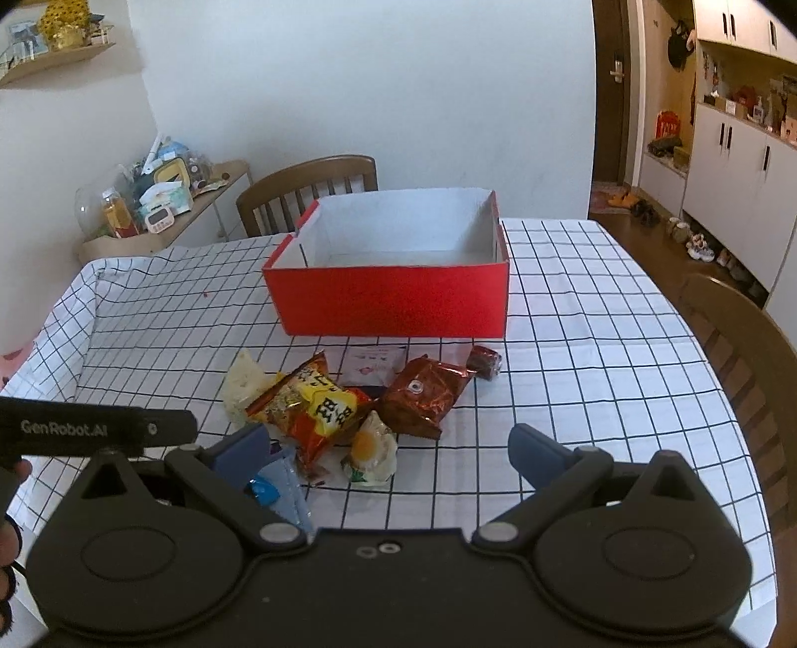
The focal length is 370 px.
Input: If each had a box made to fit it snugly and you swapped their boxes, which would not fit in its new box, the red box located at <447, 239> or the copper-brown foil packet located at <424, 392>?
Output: the red box
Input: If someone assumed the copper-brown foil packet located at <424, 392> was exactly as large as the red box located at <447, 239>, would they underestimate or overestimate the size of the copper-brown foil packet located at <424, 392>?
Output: overestimate
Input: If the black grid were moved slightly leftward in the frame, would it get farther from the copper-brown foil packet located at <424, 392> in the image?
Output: no
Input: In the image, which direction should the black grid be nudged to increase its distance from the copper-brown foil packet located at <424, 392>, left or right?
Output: right
